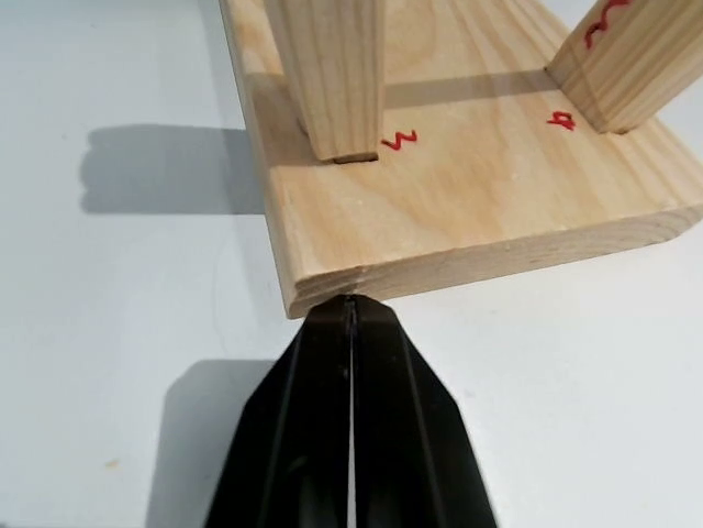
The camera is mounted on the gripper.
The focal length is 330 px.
**distance camera pixel (568, 210)
Round it. Answer in a sentence.**
The distance from the camera to pixel (568, 210) is 10 centimetres.

**Are the camera and pixel (226, 287) separated by more than 4.1 centimetres? Yes or no?**
Yes.

**From this vantage point, how far off is pixel (572, 411)? Round it. Answer in a sentence.**
Measured from the camera, pixel (572, 411) is 9 centimetres away.

**Pixel (186, 277): more than 20 centimetres from the lens or not? Yes or no?**
No.

